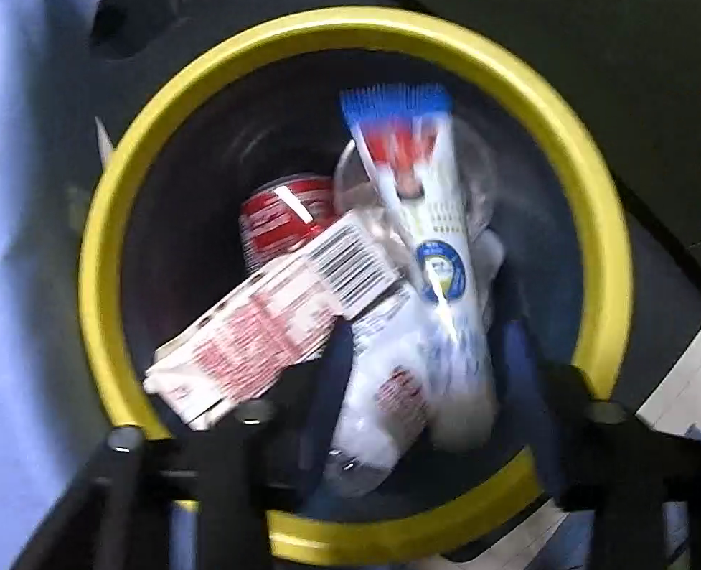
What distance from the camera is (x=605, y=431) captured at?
0.067 meters

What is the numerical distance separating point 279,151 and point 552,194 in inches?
5.93

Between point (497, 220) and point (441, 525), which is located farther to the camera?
point (497, 220)

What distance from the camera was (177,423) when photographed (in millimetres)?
186

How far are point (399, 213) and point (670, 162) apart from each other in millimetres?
592

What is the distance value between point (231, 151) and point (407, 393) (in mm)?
151

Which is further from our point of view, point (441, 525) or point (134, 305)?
point (134, 305)

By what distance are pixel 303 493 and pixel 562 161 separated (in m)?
0.145

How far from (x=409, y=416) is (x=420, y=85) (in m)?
0.146

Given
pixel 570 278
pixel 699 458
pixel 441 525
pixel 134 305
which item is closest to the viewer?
pixel 699 458

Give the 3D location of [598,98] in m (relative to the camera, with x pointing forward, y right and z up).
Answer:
(0.559, 0.380, 0.284)

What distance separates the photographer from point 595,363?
0.449ft

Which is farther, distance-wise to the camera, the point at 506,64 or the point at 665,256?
the point at 665,256

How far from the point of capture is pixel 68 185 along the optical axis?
192mm

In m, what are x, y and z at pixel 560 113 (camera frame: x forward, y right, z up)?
(0.145, 0.079, 0.064)

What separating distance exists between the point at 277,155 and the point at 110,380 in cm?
15.1

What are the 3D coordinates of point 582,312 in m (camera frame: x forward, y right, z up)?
(0.152, 0.088, -0.013)

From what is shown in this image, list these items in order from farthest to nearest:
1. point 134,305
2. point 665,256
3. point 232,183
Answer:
point 665,256 > point 232,183 > point 134,305

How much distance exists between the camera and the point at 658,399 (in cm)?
71.3

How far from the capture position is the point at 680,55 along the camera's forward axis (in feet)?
1.149

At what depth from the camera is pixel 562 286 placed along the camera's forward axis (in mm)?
171

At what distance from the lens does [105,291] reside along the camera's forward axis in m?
0.181

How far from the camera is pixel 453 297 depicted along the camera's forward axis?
6.83 inches
